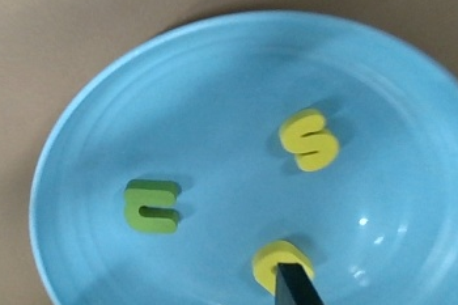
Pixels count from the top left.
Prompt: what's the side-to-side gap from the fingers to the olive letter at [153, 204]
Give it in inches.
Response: Right 0.3 in

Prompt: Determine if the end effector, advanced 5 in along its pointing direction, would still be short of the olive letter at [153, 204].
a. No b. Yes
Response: a

